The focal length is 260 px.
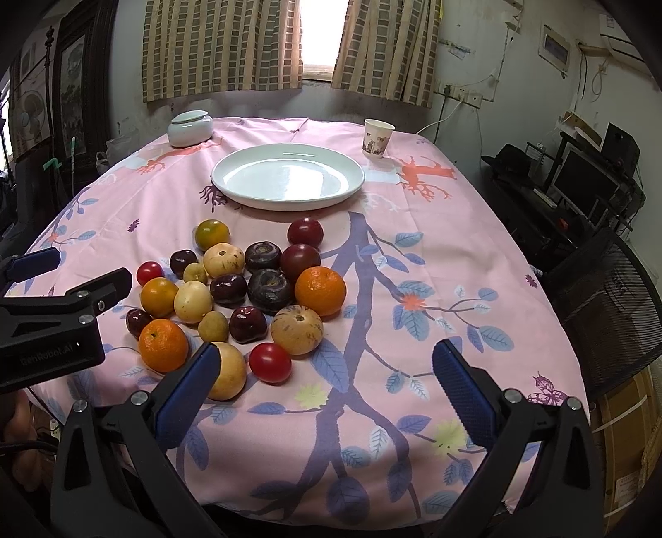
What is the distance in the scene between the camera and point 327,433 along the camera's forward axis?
0.466 ft

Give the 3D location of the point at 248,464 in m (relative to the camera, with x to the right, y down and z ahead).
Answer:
(-0.050, 0.121, 0.119)

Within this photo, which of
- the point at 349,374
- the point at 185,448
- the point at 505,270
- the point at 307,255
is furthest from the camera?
the point at 505,270

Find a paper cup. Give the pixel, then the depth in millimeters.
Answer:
[377,138], 517 millimeters

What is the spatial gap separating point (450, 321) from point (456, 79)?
4.348 feet

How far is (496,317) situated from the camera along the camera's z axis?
243mm

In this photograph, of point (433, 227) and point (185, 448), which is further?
point (433, 227)

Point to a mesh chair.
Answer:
[612, 306]

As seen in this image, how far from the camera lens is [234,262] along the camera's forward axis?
0.24 meters

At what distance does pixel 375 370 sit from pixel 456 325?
0.10 m

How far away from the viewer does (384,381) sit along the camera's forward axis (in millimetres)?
192

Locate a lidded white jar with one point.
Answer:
(190, 128)

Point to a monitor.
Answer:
[584,178]

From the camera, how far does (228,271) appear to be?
238mm

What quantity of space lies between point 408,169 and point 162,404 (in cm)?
57.0

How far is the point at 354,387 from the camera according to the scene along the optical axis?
0.616 feet

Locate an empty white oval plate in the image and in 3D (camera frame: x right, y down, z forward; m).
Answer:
[289, 176], at (-0.068, -0.165, 0.423)

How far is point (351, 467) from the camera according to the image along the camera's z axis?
0.412ft

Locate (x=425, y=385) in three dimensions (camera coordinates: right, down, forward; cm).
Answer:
(8.2, 9.6, 18.7)

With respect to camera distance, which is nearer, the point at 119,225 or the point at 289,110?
the point at 119,225

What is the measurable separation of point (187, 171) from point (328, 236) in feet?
1.15

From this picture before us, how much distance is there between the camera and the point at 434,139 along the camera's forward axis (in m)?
1.13
